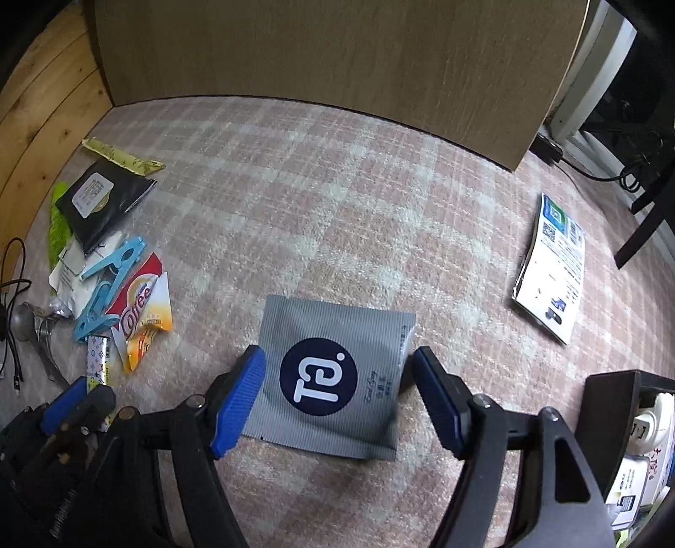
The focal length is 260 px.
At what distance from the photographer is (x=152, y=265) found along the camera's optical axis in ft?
0.423

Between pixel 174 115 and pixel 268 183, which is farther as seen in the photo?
pixel 174 115

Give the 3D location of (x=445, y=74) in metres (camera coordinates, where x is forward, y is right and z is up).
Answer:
(0.118, 0.070, 0.134)

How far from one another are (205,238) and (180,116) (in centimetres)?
16.3

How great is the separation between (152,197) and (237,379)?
153 millimetres

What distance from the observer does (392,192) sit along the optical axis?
144mm

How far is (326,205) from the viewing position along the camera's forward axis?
141 millimetres

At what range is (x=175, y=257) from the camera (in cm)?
13.3

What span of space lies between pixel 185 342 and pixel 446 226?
0.158m

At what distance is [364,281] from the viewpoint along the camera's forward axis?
12.7 cm

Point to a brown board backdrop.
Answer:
[329,50]

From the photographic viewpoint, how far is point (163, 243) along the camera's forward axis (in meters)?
0.136

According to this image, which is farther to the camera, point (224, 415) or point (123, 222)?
point (123, 222)

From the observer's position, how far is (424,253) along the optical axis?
0.432ft

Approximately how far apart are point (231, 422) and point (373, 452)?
0.216ft

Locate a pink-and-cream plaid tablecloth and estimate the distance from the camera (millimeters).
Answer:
(338, 202), 142 millimeters

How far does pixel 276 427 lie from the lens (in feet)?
0.341

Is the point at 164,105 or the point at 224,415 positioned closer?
the point at 224,415

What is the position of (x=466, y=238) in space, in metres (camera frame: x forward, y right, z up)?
(0.135, 0.073, 0.024)
